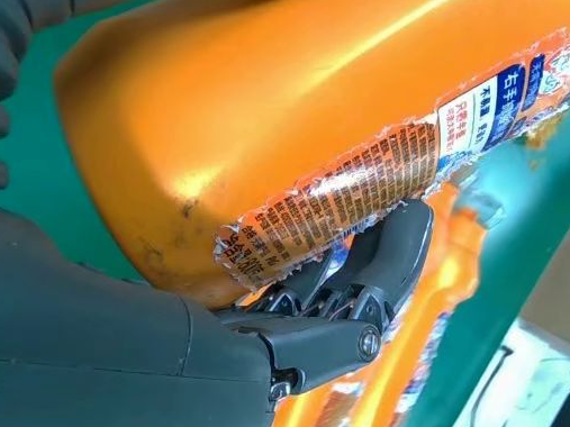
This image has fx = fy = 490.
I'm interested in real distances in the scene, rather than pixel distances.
From the spot at <463, 415> to the spot at <455, 346> it is 0.153 m.
Of the spot at <445, 410> and the spot at <26, 135>, the one sitting further away is the spot at <445, 410>.
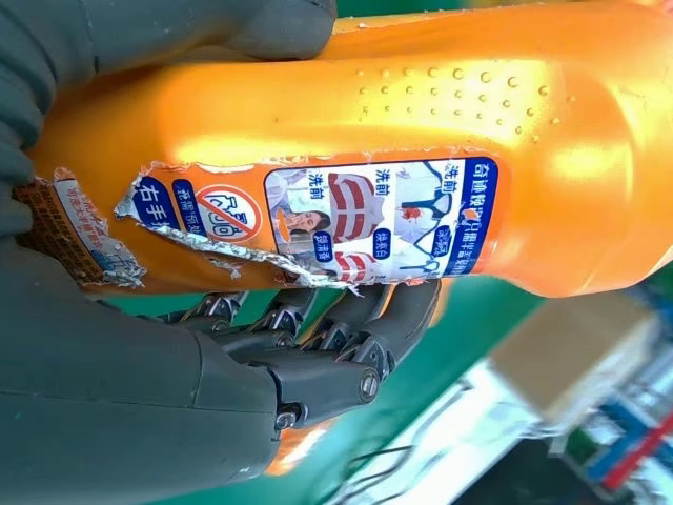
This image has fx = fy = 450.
From the spot at <557, 376> to the spot at <563, 471> it is 1.247 m.
Of the spot at <554, 480> and the spot at <557, 376>, the one sitting further away is the spot at <554, 480>.
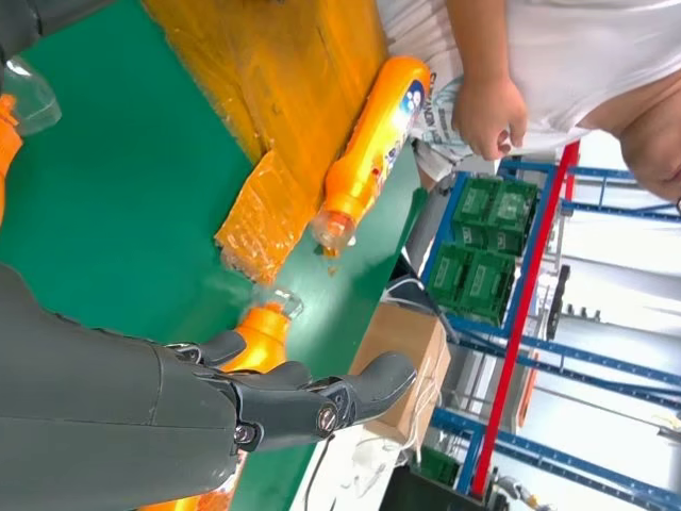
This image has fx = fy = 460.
From the spot at <416, 345> to the spot at <190, 65> it is 0.610 m.
Of the spot at <416, 345> and the spot at <485, 220>, the one sitting further away is the spot at <485, 220>.
